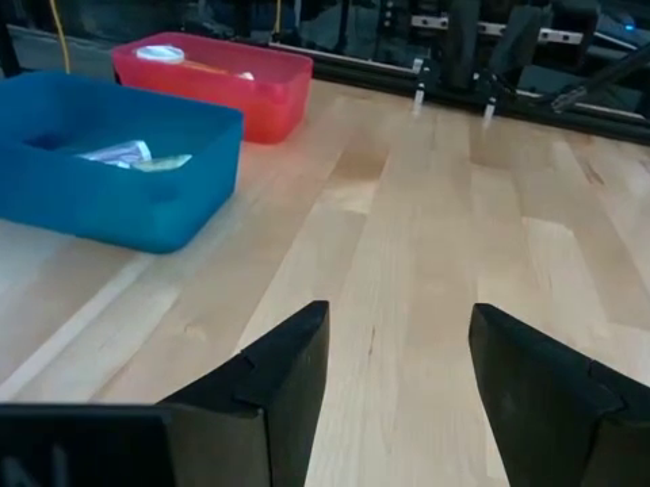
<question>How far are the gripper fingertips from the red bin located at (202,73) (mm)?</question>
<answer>410mm</answer>
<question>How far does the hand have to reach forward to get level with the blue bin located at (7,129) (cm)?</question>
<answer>25.0cm</answer>
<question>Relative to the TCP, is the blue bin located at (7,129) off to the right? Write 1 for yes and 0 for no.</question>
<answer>0</answer>
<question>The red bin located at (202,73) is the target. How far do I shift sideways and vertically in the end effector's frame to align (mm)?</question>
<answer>left 169mm / up 71mm</answer>
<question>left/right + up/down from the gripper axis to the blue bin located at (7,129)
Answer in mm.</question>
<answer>left 286mm / up 28mm</answer>
